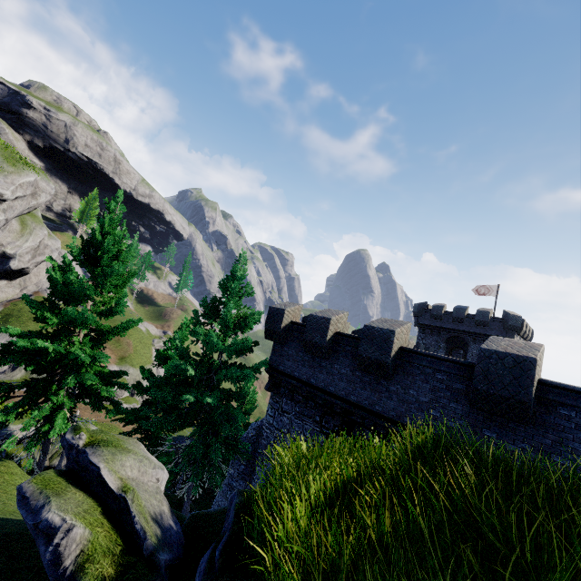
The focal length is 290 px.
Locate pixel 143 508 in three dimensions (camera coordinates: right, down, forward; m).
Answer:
(-2.19, 3.27, 4.35)

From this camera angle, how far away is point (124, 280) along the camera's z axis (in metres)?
13.3

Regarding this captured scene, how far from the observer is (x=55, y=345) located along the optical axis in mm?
10797

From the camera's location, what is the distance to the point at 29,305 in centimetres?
1073

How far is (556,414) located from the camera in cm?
755

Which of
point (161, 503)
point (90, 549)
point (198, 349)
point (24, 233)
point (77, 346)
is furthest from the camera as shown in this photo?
point (198, 349)

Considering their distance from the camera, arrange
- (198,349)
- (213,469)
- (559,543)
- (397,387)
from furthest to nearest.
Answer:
(198,349)
(213,469)
(397,387)
(559,543)

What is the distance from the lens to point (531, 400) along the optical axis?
24.9 feet

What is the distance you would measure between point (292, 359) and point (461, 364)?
7.49 metres

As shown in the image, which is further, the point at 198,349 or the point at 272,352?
the point at 198,349

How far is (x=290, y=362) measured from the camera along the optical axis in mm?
14469

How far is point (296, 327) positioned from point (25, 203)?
136 ft

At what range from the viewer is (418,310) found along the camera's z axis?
3928 centimetres

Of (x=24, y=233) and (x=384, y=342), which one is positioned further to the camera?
(x=24, y=233)

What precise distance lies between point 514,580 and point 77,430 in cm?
655

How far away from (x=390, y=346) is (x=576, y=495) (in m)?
8.04

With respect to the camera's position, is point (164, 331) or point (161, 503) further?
point (164, 331)

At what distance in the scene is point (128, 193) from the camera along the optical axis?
252 feet

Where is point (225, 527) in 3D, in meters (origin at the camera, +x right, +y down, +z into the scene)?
(-0.89, 3.24, 3.96)

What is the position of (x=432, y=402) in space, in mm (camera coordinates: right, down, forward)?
(4711, 3718, 9633)

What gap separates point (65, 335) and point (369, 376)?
1201cm

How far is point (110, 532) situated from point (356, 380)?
9340mm

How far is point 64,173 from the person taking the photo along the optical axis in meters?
68.2
